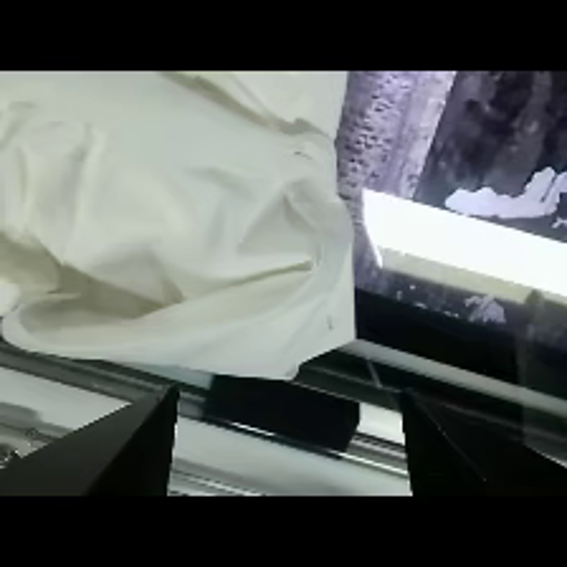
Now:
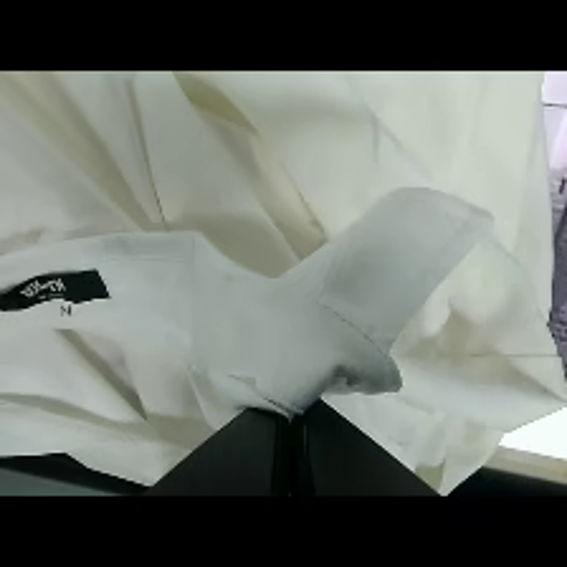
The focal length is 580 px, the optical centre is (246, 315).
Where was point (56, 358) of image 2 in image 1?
out of view
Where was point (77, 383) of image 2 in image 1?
out of view
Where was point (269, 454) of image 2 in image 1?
on the gripper
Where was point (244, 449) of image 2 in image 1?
on the gripper
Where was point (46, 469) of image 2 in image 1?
out of view
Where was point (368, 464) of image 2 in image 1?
on the gripper
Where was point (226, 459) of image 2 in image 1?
on the gripper
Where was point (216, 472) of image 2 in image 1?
on the gripper
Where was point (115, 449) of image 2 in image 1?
out of view
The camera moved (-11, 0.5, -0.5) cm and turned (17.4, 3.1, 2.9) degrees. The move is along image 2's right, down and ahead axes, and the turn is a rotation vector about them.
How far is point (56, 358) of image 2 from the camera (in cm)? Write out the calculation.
Match in image 1: out of view, so can't triangulate
Depth by eye ≈ 30.4 cm
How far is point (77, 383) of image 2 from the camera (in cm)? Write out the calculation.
Match in image 1: out of view, so can't triangulate
Depth by eye ≈ 30.6 cm
